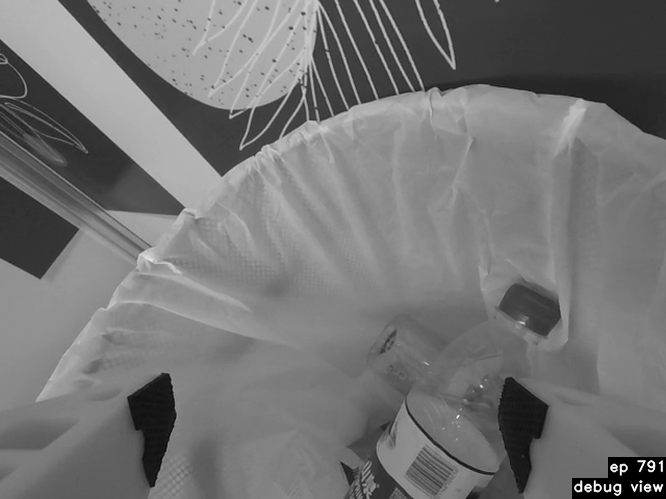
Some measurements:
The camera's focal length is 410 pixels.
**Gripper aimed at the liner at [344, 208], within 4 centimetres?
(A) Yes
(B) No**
(A)

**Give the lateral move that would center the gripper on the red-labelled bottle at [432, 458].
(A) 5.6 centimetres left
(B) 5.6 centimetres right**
(B)

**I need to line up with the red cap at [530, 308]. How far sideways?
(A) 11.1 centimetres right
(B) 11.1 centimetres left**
(A)

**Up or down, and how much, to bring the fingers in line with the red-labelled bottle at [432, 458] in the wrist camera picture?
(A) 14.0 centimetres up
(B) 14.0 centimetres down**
(B)

